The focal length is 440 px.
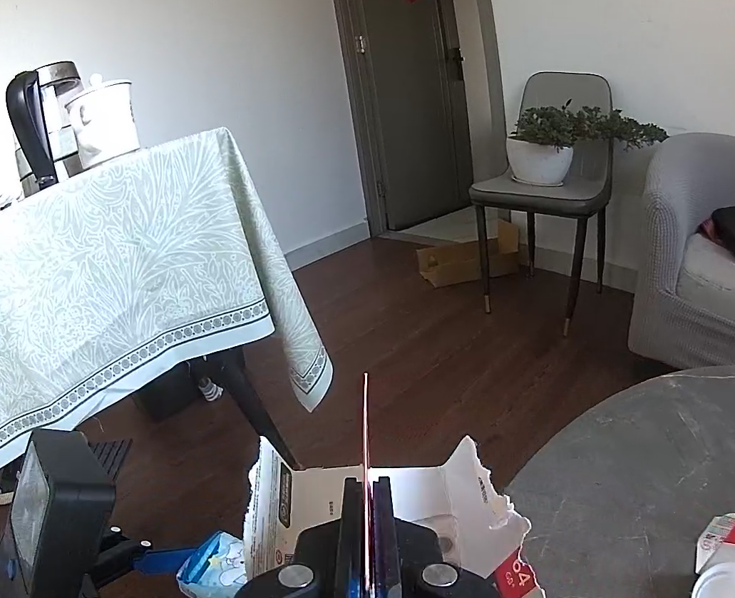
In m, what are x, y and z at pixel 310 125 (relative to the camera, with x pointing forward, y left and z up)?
(2.050, 0.276, 0.868)

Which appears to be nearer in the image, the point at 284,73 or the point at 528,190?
the point at 528,190

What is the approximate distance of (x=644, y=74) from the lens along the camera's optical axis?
3.731ft

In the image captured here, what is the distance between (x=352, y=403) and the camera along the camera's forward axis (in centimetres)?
112.4

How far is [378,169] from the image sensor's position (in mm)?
2333

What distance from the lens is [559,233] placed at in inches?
64.65

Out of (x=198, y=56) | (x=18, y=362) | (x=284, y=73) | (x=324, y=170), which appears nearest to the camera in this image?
(x=18, y=362)

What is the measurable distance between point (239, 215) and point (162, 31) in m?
1.515

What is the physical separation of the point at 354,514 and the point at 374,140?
92.95 inches

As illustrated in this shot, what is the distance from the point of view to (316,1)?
6.087ft

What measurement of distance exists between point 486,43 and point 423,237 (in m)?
1.104

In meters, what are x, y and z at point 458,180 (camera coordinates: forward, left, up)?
(2.748, -0.580, 0.781)

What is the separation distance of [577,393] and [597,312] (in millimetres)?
485

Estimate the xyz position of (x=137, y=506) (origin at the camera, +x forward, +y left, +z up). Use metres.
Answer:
(0.859, 0.560, -0.475)

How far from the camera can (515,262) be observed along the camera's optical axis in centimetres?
174.0

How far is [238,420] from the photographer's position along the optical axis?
1.118 m

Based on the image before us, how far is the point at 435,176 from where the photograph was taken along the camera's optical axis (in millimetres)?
2615

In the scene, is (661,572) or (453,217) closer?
(661,572)

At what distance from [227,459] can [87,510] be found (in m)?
0.934

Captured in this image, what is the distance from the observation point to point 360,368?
127.3 cm

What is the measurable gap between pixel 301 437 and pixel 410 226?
5.766 ft

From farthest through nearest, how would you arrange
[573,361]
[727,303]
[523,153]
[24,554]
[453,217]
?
[453,217]
[523,153]
[573,361]
[727,303]
[24,554]

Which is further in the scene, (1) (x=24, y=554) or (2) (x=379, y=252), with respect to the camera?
(2) (x=379, y=252)
